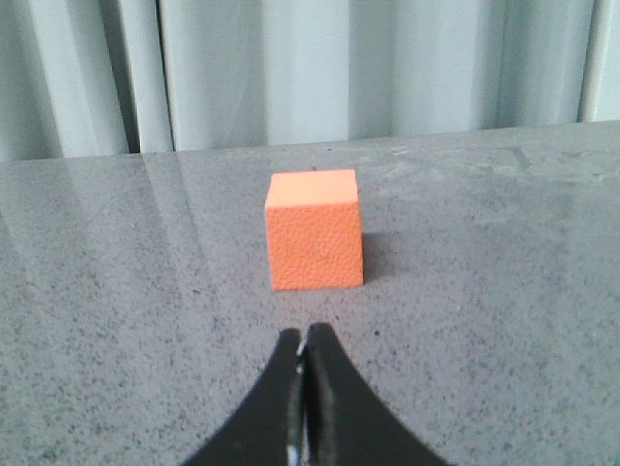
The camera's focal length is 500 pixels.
Prompt: What's the distance from my viewpoint to the orange cube near (x=315, y=243)?
A: 52.2 centimeters
B: 32.1 centimeters
Response: B

Prompt: Check if point (x=430, y=123) is closer to camera than point (x=57, y=404).
A: Yes
B: No
Response: B

Prompt: Work out how far point (x=74, y=193) is from the camera's viewpoint.
A: 54.2 centimeters
B: 89.1 centimeters
C: 146.5 centimeters
Response: A

Prompt: How far back from the lens is point (x=349, y=439)?
A: 13.5 centimeters
B: 7.0 centimeters
Response: B

Prompt: Can you tell me whether point (x=331, y=215) or point (x=105, y=154) is closer to the camera?
A: point (x=331, y=215)
B: point (x=105, y=154)
Response: A

Prompt: I want to know how far point (x=239, y=283) is from the camera.
A: 35.0 centimeters
B: 19.2 centimeters
C: 116.2 centimeters
D: 63.8 centimeters
Response: A

